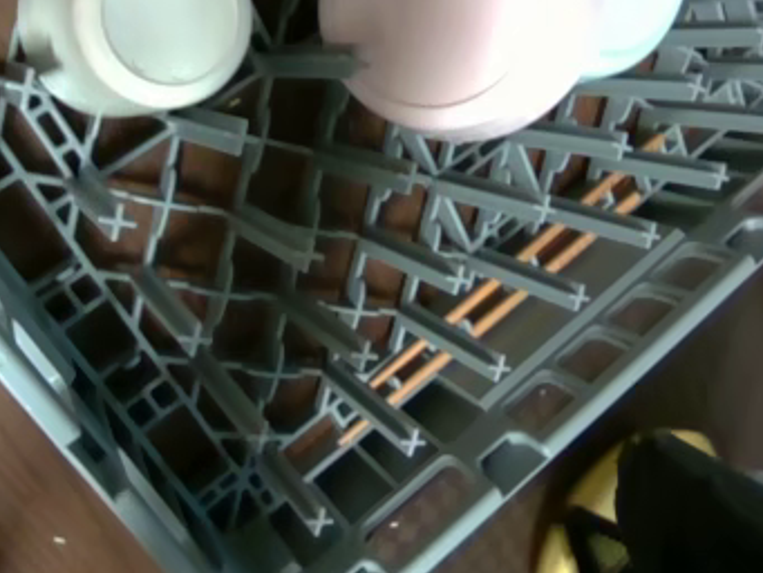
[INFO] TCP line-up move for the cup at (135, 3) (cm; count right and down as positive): -4.5, -3.3
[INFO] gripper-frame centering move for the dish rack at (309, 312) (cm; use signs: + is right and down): +1.4, +13.1
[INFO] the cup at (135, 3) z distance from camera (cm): 22.4
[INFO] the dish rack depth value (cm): 36.4
